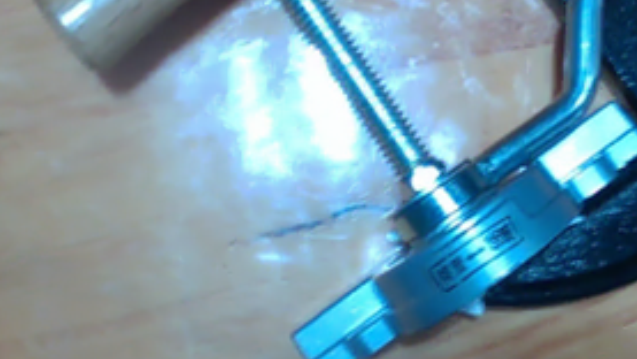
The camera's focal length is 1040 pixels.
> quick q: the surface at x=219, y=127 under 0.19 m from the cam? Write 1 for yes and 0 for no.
0
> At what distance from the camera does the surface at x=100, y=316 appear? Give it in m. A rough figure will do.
About 0.41 m.
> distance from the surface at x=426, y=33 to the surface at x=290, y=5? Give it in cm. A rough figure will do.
About 6 cm.
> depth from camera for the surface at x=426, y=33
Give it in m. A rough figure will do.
About 0.41 m.
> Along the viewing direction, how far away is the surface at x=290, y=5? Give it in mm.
About 394 mm.
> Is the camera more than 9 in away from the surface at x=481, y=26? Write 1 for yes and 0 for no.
1
